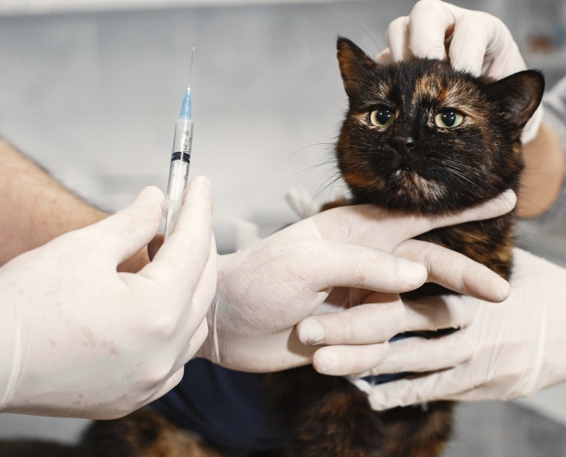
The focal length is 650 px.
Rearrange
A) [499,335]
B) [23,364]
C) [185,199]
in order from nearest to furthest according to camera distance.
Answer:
[23,364], [185,199], [499,335]

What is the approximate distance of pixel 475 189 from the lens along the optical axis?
0.82 meters

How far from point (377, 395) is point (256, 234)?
0.36 metres

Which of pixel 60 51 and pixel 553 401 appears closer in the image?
pixel 553 401

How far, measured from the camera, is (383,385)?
945mm

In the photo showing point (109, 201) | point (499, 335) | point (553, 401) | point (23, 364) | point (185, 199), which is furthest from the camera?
point (109, 201)

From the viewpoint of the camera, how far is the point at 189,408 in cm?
105

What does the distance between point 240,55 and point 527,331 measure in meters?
2.51

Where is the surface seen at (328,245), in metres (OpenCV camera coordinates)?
(0.06, 0.02, 0.80)

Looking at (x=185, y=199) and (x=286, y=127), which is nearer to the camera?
(x=185, y=199)

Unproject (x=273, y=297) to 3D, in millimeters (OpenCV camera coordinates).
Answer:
(-12, 85, 791)

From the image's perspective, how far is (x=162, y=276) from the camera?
2.11 feet

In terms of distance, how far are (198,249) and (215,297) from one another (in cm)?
20

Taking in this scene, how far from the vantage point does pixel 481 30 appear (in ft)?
3.03

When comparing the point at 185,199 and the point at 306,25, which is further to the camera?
the point at 306,25

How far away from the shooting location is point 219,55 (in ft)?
10.5

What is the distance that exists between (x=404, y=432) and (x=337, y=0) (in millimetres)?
2577

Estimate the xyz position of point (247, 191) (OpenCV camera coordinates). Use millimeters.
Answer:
(-176, -187, 3253)

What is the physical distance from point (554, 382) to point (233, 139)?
240cm

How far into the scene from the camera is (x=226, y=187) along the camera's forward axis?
10.6 ft

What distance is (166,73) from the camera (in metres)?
3.20

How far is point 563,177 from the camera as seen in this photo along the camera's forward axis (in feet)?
4.80

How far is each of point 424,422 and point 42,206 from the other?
71 cm
